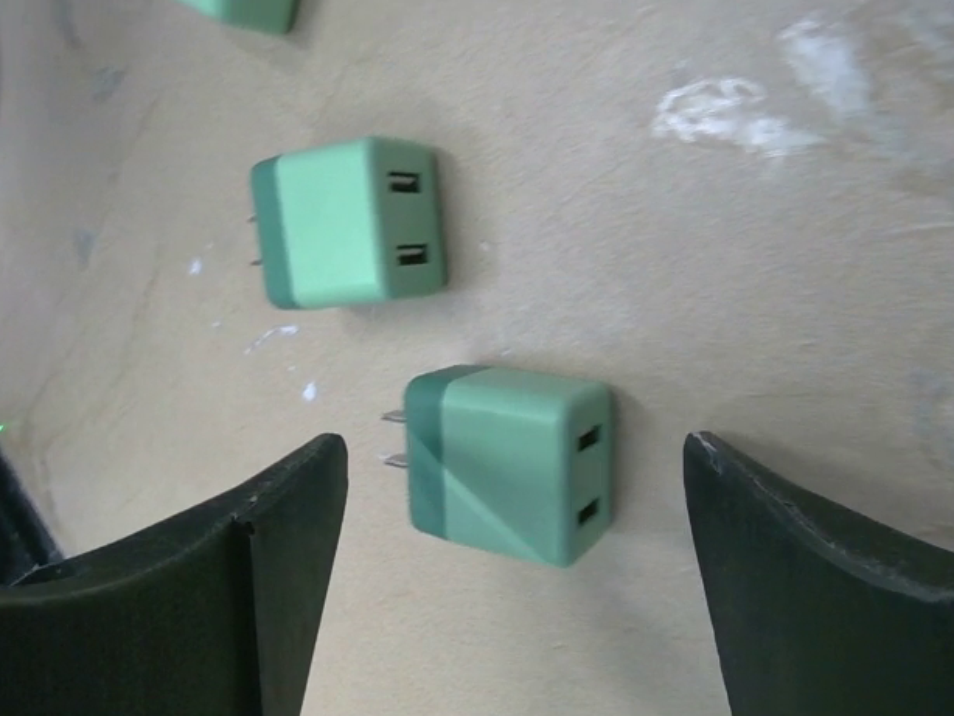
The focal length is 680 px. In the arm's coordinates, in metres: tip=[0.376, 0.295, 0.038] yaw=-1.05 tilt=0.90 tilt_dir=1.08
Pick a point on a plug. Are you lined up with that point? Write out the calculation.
Plug: pixel (507, 429)
Spot straight below the gripper: (514, 443)
Gap right in the picture ≈ -0.002 m
Gap up in the picture ≈ 0.002 m
Picture right, in the arm's axes = (cos(yaw), sin(yaw)) = (cos(-1.05), sin(-1.05)) = (0.498, -0.867)
Picture up, in the arm's axes = (-sin(yaw), cos(yaw)) = (0.867, 0.498)
Move = gap right × picture right + gap up × picture up = -0.002 × (0.498, -0.867) + 0.002 × (0.867, 0.498) = (0.001, 0.003) m
New position = tip + move = (0.376, 0.295) + (0.001, 0.003) = (0.377, 0.298) m
Distance to move = √(0.001² + 0.003²) = 0.003 m
Lined up (within 0.02 m)? 0.003 < 0.02, so yes
